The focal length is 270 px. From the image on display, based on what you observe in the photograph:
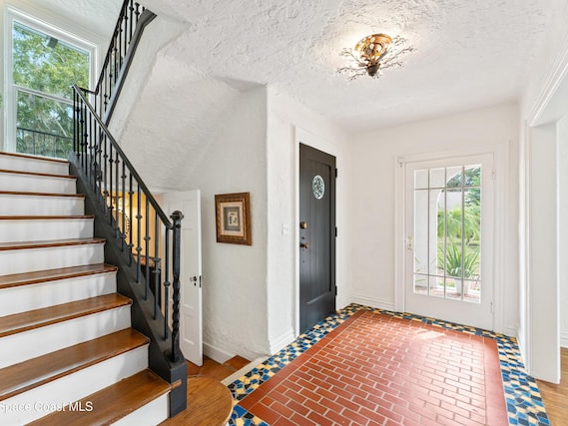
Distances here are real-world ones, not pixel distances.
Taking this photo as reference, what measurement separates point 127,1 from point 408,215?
13.3 ft

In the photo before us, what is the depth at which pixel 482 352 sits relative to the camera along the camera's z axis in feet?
8.64

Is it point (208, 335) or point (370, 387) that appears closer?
point (370, 387)

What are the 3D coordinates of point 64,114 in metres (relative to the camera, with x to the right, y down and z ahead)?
(-3.16, -1.42, 3.80)

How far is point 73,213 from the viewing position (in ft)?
7.18

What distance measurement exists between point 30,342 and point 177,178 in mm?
2229

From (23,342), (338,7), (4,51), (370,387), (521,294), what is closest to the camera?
(23,342)

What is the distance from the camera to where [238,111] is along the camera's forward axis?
279 centimetres

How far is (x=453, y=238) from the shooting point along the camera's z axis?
131 inches

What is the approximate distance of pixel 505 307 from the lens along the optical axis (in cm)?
304

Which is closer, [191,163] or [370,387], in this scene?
[370,387]

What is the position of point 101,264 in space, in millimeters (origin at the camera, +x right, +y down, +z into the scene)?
(-1342, 382, 1945)

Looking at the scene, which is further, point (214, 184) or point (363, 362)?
point (214, 184)

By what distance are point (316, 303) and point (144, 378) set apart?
86.0 inches

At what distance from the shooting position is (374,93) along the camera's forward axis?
2.79 meters

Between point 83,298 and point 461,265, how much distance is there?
3754 mm

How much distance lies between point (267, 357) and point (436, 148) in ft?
10.3

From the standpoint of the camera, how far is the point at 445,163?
11.1ft

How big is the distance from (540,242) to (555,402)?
1.14 meters

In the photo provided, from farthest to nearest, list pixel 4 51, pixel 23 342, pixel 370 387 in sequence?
pixel 4 51 > pixel 370 387 > pixel 23 342

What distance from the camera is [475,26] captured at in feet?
5.96

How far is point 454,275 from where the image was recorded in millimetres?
3329

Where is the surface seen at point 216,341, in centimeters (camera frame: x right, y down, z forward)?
(-76, 144, 300)
